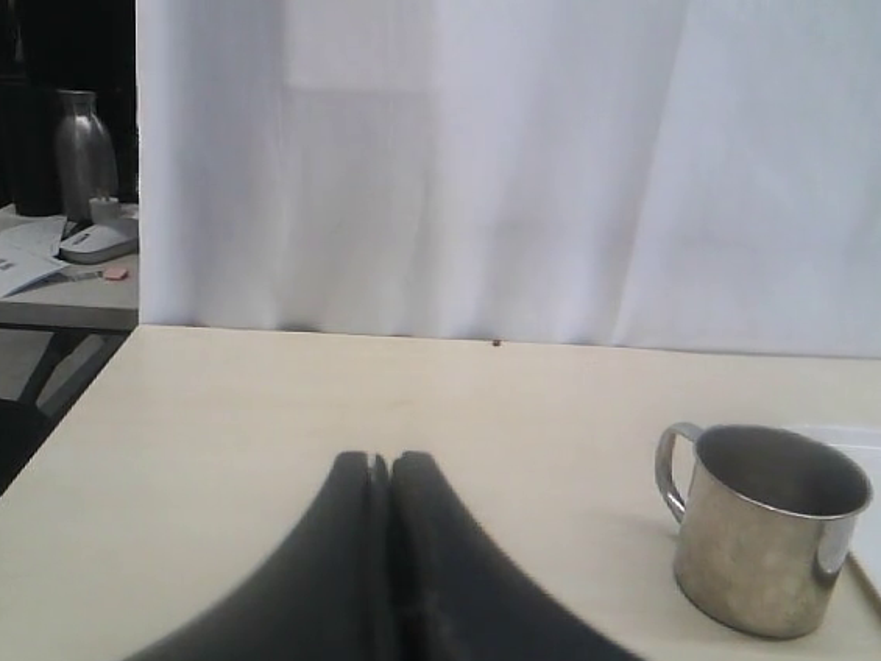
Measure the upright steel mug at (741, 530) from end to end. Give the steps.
Real span ≈ 10.8 cm
Opposite edges: (707, 615), (782, 430)
Span in pixels = √((782 − 707)² + (615 − 430)²) = 200 px
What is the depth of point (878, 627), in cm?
40.5
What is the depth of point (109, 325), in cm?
76.6
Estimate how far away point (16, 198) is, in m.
1.00
